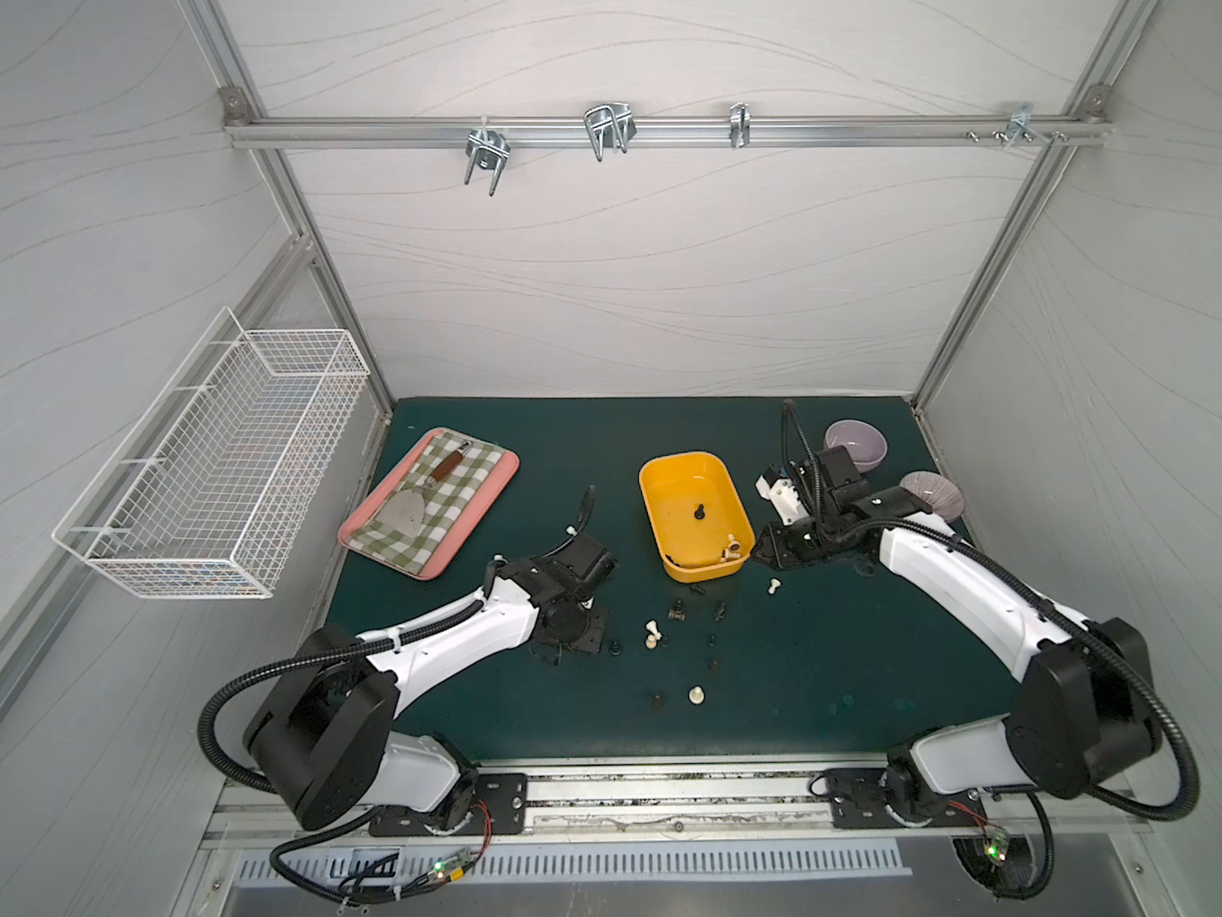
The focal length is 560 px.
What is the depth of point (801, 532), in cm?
73.9
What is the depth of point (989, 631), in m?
0.497
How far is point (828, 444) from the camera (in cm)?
109.3
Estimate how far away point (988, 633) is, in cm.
49.9
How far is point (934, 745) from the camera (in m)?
0.628
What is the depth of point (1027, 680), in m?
0.444
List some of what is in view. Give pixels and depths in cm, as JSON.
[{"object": "purple ribbed bowl", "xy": [942, 497], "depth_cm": 104.5}, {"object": "yellow plastic storage box", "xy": [702, 527], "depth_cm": 104.2}, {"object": "pink tray", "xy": [504, 471], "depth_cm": 110.9}, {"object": "purple bowl upright", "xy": [864, 446], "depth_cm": 112.0}]
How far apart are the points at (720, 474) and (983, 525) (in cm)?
52.7
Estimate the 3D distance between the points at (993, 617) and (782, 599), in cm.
48.0
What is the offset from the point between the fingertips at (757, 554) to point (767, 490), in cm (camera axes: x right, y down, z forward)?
0.5, -10.0, -4.7
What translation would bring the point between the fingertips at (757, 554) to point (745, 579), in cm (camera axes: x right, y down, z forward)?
0.3, 6.2, 10.3
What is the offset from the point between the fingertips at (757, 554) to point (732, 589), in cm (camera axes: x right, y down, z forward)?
-2.1, 7.6, 9.7
